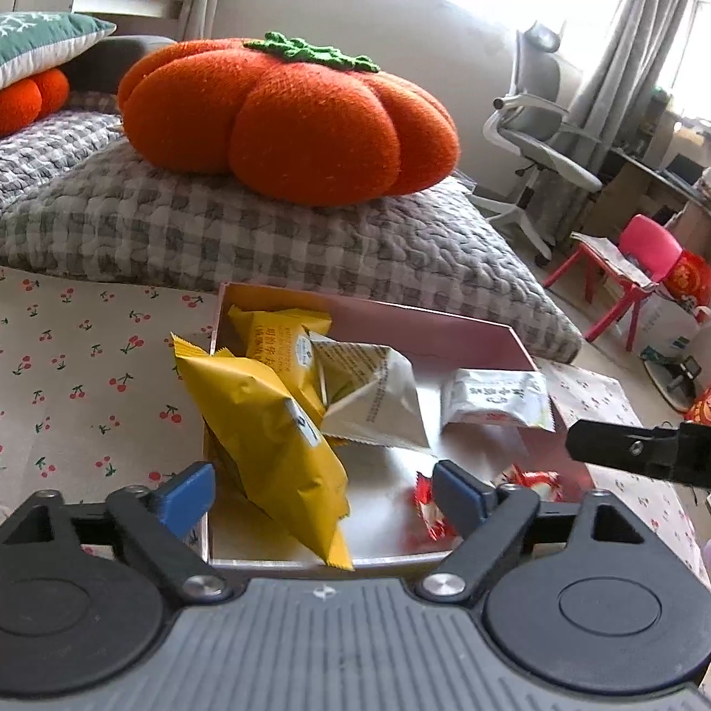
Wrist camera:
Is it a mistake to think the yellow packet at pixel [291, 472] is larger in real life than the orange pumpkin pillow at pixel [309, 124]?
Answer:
Yes
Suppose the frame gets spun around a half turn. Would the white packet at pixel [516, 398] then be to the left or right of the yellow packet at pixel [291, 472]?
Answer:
Left
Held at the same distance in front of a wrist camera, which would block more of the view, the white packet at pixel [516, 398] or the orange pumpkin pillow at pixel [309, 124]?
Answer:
The orange pumpkin pillow
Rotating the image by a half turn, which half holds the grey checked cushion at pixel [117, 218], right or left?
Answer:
Right
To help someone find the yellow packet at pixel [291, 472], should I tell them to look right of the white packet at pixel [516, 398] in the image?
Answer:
No
